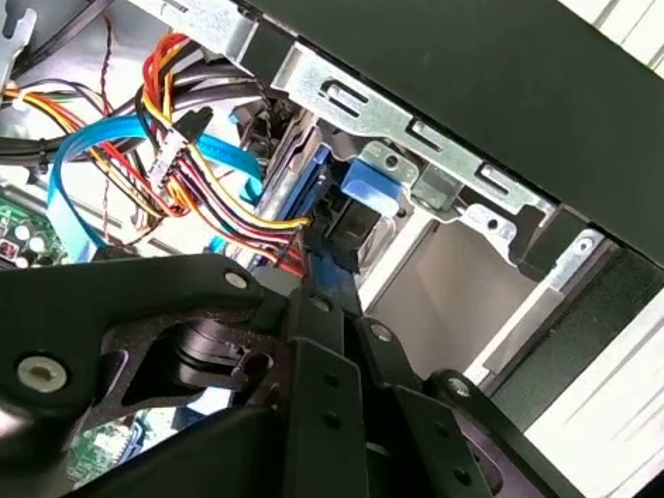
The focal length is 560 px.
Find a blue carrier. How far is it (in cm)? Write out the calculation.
Pixel: (363, 201)
Opposite edges: (344, 172), (402, 204)
Apparent size = sqrt((402 - 344)^2 + (204 - 172)^2) = 66 px
Actual size ≈ 1.9 cm
Distance = focal length * actual size / apparent size = 560 * 1.9 / 66 = 16.1 cm
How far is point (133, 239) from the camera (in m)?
0.321
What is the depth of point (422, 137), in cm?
14.4
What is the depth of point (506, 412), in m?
0.175
